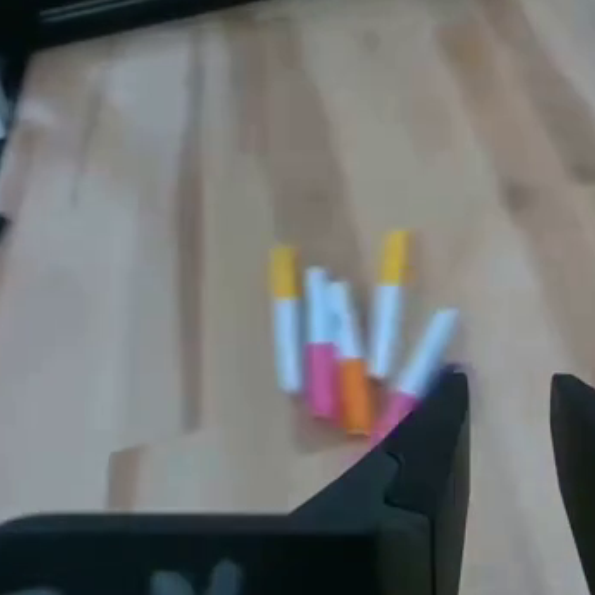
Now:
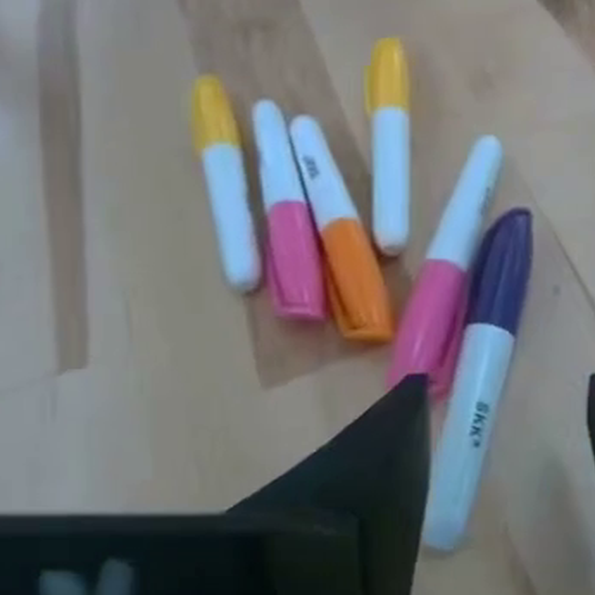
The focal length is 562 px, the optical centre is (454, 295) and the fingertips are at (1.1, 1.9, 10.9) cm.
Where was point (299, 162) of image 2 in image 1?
[330, 317]
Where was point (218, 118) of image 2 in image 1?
[284, 279]
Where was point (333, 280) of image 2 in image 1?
[343, 396]
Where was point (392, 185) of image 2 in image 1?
[382, 338]
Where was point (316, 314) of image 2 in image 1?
[332, 416]
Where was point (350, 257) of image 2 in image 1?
[354, 383]
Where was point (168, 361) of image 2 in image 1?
[247, 433]
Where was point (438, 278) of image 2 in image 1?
[400, 405]
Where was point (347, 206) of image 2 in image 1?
[355, 349]
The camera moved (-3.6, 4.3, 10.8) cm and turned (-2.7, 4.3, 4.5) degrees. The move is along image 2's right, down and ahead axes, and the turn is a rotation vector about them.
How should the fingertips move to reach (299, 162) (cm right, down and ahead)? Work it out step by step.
Same point in image 1: (330, 317)
Lens distortion: small
With the camera's turn undone = (330, 317) rotated by (2.7, -4.3, -4.5) degrees = (286, 302)
Parallax in y = 302 - 162 = 140 px
Pixels from centre = 302 - 295 = 7 px
Depth = (focal length · move down - pixels from centre · move ahead) / parallax = (562 · 4.3 - 7 · 10.8) / 140 = (2416.6 - 75.6) / 140 = 2341 / 140 = 16.7 cm
Right of the camera = (x - centre x) · depth / focal length = (299 - 454) · 16.7 / 562 = -4.6 cm
Down from the camera = (y - centre y) · depth / focal length = (162 - 295) · 16.7 / 562 = -4.0 cm
From the fingertips = (right, down, depth) - fingertips = (-4.6, -4.0, 16.7) - (1.1, 1.9, 10.9) = (-5.7, -5.9, 5.8) cm
If I closed now, would that point be between the fingertips? no
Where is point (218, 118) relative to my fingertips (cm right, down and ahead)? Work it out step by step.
Same point in image 1: (284, 279)
Lens distortion: small
With the camera's turn undone = (284, 279) rotated by (2.7, -4.3, -4.5) degrees = (235, 267)
Parallax in y = 267 - 118 = 149 px
Pixels from centre = 267 - 295 = -28 px
Depth = (focal length · move down - pixels from centre · move ahead) / parallax = (562 · 4.3 - (-28) · 10.8) / 149 = (2416.6 - (-302.4)) / 149 = 2719 / 149 = 18.2 cm
Right of the camera = (x - centre x) · depth / focal length = (218 - 454) · 18.2 / 562 = -7.6 cm
Down from the camera = (y - centre y) · depth / focal length = (118 - 295) · 18.2 / 562 = -5.7 cm
From the fingertips = (right, down, depth) - fingertips = (-7.6, -5.7, 18.2) - (1.1, 1.9, 10.9) = (-8.7, -7.6, 7.3) cm
If I closed now, would that point be between the fingertips? no
